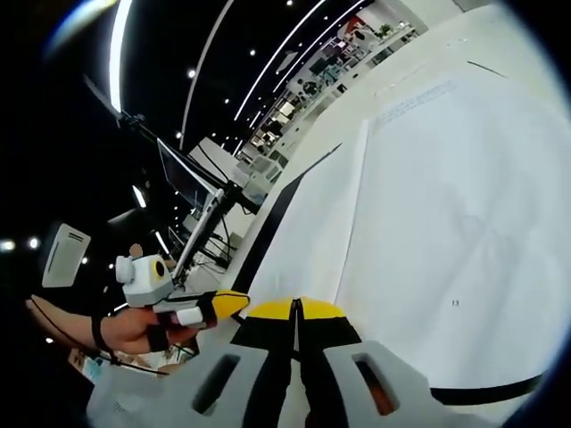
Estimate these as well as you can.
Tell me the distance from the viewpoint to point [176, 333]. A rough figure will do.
about 8 inches

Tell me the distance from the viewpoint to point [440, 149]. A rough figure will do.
about 4 inches

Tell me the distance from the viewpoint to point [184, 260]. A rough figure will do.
about 16 inches

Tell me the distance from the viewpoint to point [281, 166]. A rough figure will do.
about 122 inches

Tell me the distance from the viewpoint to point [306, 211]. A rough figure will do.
about 10 inches

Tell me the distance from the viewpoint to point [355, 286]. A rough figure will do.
about 4 inches

